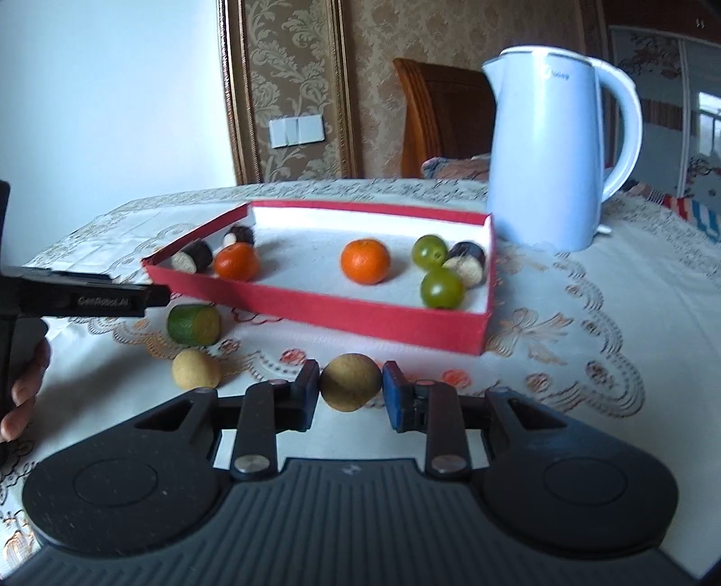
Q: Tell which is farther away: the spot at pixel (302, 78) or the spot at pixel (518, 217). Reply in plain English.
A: That would be the spot at pixel (302, 78).
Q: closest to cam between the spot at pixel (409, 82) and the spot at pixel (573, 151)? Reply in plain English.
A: The spot at pixel (573, 151) sits closer.
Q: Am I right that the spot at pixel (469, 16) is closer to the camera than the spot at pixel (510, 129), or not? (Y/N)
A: N
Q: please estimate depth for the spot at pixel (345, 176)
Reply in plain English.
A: It's 1127 mm away.
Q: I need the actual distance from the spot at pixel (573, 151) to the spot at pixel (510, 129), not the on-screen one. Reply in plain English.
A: Roughly 78 mm.
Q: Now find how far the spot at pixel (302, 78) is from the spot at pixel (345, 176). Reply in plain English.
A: About 373 mm.
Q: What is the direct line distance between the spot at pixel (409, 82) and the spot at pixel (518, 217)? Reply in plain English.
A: approx 973 mm
